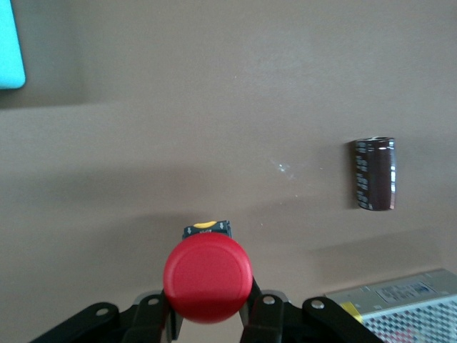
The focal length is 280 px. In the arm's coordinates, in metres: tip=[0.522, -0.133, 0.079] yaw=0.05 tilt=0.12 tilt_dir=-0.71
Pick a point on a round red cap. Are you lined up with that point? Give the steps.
Round red cap: at (208, 277)
Spot straight below the gripper: (211, 228)
Gap right in the image ≈ -0.002 m
Gap up in the image ≈ 0.026 m (measured parallel to the ground, though from here the point appears below the landing spot)
Image right, in the arm's axes = (cos(yaw), sin(yaw)) = (cos(0.05), sin(0.05)) = (0.999, 0.050)
Image up, in the arm's axes = (-sin(yaw), cos(yaw)) = (-0.050, 0.999)
Move = gap right × image right + gap up × image up = -0.002 × (0.999, 0.050) + 0.026 × (-0.050, 0.999) = (-0.003, 0.026) m
New position = tip + move = (0.522, -0.133) + (-0.003, 0.026) = (0.519, -0.107) m
Distance to move = √((-0.003)² + 0.026²) = 0.026 m
Lined up (within 0.02 m)? 0.026 ≥ 0.02, so no
